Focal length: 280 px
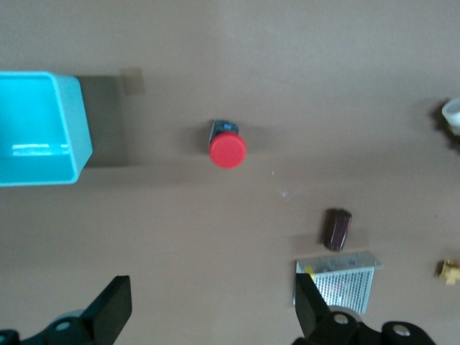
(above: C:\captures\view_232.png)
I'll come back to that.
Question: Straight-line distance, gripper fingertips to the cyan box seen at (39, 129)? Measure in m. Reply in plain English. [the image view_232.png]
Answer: Close to 0.295 m.

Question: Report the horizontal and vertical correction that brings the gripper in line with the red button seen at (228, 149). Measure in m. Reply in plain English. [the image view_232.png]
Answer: Shift 0.006 m right and 0.078 m up.

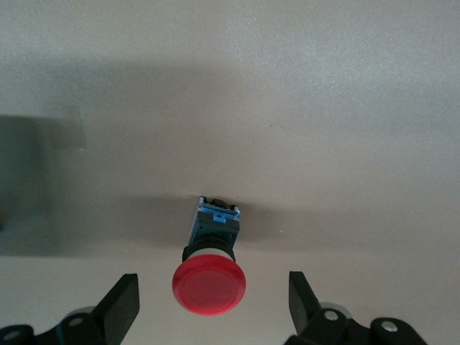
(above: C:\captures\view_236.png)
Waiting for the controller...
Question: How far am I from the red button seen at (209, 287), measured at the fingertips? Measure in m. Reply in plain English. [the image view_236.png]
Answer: 0.024 m in a straight line.

